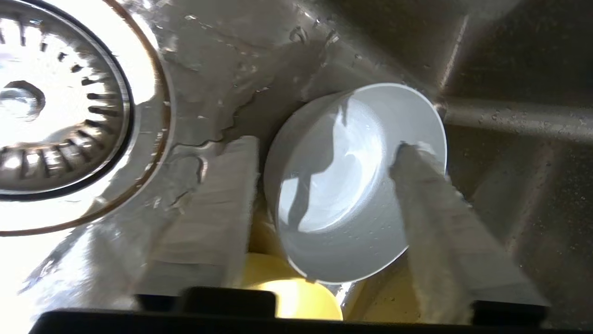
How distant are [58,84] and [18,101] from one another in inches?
0.67

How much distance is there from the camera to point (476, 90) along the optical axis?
0.21 m

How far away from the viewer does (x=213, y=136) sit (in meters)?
0.17

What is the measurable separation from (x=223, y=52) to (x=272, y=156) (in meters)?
0.07

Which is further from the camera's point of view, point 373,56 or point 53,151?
point 373,56

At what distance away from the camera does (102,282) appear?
16.2 cm

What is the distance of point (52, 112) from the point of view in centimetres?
13.6

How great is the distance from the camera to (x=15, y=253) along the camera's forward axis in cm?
14.1

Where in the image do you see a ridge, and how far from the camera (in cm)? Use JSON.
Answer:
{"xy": [509, 120], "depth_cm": 20.5}

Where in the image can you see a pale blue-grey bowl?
(343, 194)

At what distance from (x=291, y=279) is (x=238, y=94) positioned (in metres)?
0.11

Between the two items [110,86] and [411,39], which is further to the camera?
[411,39]

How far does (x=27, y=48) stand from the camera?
0.13 meters

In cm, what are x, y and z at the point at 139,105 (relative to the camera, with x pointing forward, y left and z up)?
(14.9, 8.0, 3.2)

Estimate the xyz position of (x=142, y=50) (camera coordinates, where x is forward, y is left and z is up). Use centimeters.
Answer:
(14.3, 7.5, 5.7)

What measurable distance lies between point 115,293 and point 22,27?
0.450 ft

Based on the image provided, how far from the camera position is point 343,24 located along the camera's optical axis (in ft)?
0.61

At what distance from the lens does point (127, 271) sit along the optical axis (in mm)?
167
